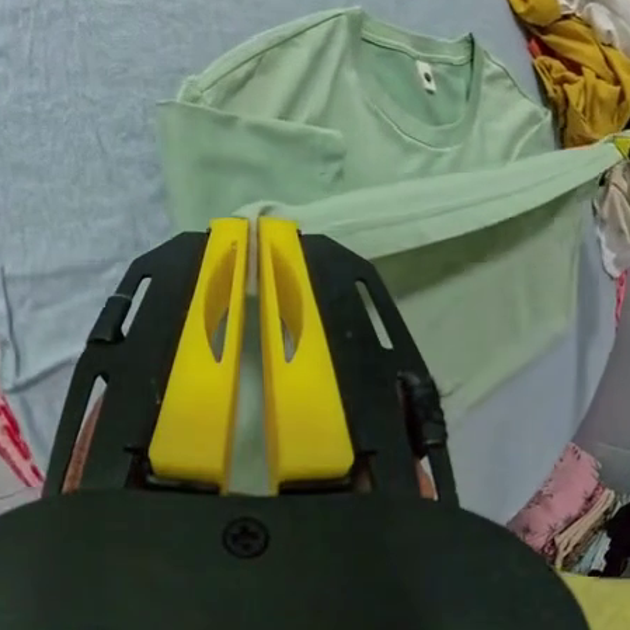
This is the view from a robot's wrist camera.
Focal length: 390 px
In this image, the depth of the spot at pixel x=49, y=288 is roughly 0.22 m.
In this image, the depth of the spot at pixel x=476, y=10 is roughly 0.41 m.
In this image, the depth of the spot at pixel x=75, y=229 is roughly 0.22 m.
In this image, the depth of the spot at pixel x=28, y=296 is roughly 0.21 m.
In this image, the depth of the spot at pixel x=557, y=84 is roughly 0.50 m.
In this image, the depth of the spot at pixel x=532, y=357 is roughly 0.57 m.
